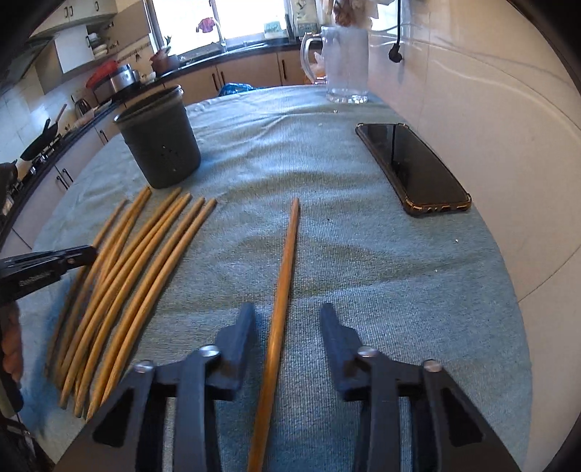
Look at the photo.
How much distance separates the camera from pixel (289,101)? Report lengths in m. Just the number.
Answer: 0.342
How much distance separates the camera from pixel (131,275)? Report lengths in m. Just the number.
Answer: 0.153
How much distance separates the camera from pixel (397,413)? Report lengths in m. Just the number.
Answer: 0.045
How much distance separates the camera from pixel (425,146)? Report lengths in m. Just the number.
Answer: 0.207
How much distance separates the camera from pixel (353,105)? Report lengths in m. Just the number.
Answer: 0.309
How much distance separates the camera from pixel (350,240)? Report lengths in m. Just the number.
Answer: 0.157
